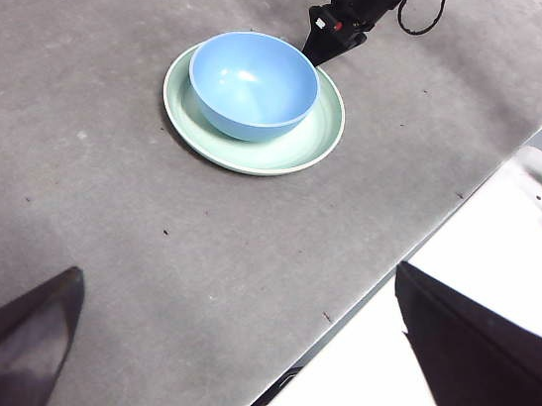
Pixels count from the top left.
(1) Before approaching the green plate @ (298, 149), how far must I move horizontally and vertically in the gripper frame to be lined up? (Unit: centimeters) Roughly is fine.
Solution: 6 centimeters right / 8 centimeters down
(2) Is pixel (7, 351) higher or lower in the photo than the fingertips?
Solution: Lower
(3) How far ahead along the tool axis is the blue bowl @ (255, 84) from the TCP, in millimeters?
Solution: 417 millimeters
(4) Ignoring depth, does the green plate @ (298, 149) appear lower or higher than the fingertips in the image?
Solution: Higher
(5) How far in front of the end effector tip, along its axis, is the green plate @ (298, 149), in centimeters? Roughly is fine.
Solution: 35 centimeters
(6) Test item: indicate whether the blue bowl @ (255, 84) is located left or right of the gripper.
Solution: Right
